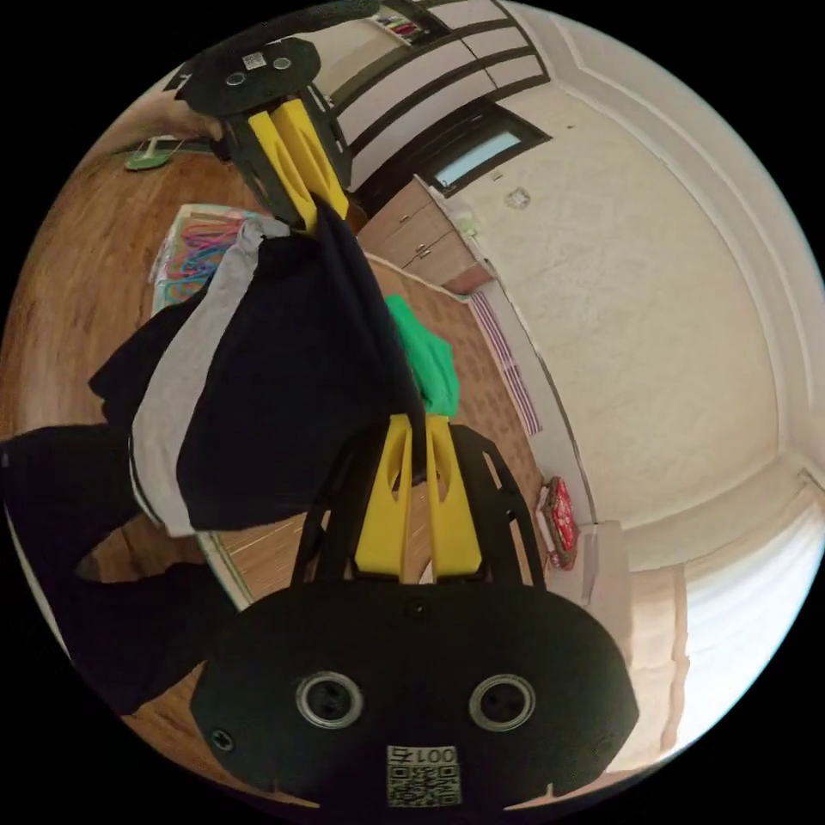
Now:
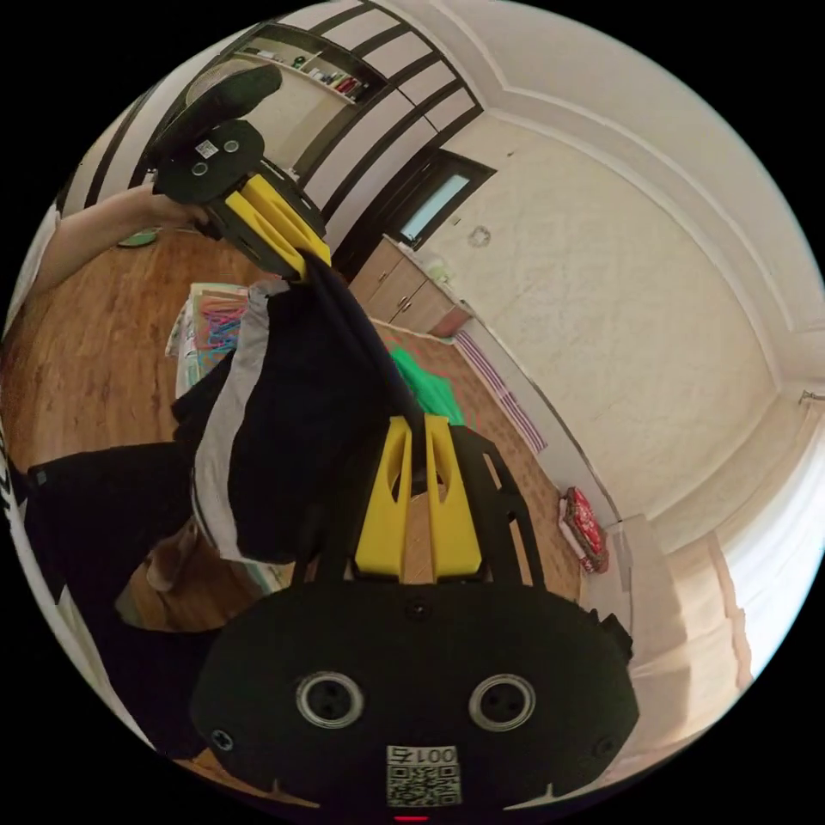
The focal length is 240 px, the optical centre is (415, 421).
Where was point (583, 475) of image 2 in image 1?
[570, 468]
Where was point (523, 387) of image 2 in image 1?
[531, 363]
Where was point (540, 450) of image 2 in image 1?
[534, 433]
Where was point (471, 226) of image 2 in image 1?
[512, 186]
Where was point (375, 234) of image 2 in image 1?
[406, 174]
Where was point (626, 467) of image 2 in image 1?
[614, 472]
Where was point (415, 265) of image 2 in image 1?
[443, 212]
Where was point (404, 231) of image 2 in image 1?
[438, 176]
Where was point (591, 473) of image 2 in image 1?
[579, 468]
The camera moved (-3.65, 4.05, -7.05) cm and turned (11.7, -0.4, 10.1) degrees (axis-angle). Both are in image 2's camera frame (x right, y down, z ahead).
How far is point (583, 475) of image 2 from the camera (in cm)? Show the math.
Match in image 1: (570, 468)
Lens distortion: too large to triangulate
Depth ≈ 165.8 cm
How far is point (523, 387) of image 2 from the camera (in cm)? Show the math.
Match in image 1: (531, 363)
Lens distortion: too large to triangulate
Depth ≈ 187.9 cm
